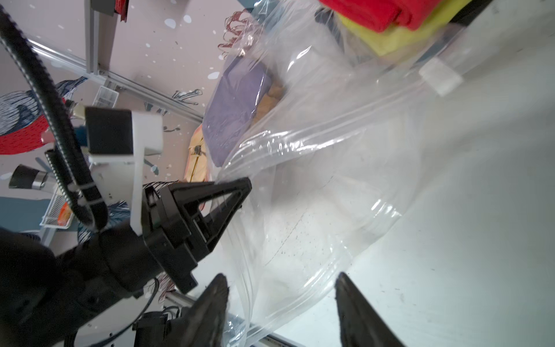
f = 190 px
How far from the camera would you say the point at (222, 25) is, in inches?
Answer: I'd say 24.8 inches.
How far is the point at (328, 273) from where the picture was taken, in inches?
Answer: Somewhere near 10.6 inches.
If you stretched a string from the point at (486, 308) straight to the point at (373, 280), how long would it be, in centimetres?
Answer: That's roughly 9.2 centimetres.
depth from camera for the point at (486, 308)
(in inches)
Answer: 6.3 inches from the camera.
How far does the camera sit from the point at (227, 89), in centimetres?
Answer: Its depth is about 52.8 centimetres.
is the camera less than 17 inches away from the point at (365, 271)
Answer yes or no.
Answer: Yes.
